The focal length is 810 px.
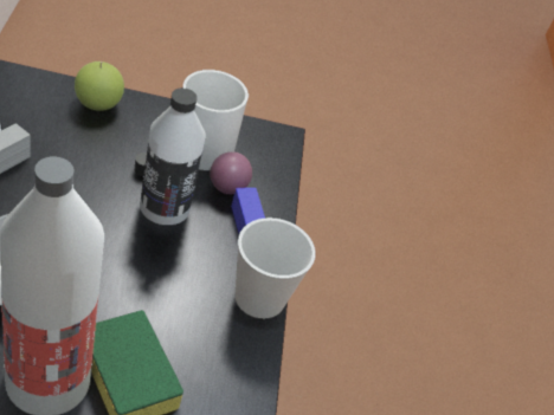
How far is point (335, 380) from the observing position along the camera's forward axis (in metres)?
1.716

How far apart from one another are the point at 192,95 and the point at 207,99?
0.678 ft

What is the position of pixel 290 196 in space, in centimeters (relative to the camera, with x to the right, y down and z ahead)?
(1.9, -1.5, 112.4)

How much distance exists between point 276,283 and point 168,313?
138 millimetres

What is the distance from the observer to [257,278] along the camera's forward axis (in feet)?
2.966

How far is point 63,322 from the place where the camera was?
70.8 centimetres

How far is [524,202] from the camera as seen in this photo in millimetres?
2258

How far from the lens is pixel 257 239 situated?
0.963 metres

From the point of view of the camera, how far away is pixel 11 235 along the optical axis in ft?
2.157

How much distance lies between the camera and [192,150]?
955mm

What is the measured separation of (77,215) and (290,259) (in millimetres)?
369

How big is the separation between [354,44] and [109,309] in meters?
1.862

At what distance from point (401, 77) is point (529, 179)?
0.505 meters

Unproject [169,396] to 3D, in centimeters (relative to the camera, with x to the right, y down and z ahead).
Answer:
(-11.0, 19.5, 82.9)

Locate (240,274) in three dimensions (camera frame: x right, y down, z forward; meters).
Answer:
(-0.041, 0.077, 0.929)

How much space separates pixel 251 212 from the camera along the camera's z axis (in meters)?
1.036

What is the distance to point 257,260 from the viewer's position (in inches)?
38.85
